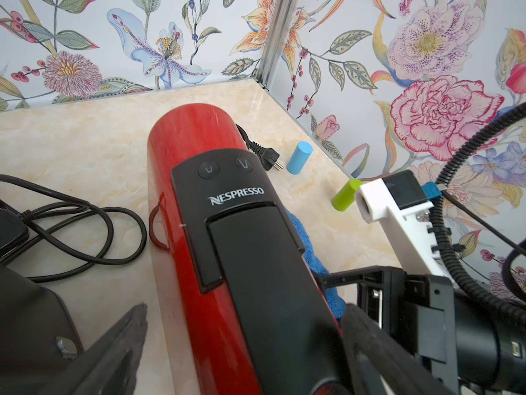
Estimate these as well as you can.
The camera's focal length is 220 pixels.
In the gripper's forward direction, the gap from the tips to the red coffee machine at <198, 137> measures 8.5 cm.
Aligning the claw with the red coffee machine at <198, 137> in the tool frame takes 3.1 cm to the left and 5.2 cm up.
